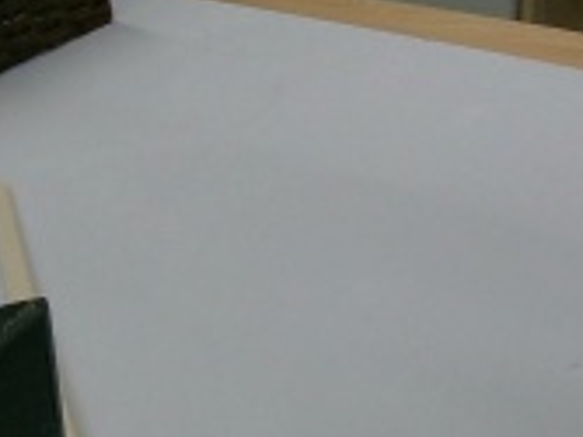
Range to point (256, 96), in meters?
approximately 0.460 meters
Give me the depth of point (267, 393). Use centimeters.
approximately 27.0 centimeters
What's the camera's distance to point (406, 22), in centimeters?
approximately 56.9 centimeters
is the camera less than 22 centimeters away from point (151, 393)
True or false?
false
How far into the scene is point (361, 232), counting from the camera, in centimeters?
approximately 34.0 centimeters
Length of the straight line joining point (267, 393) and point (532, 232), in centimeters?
approximately 13.8 centimeters
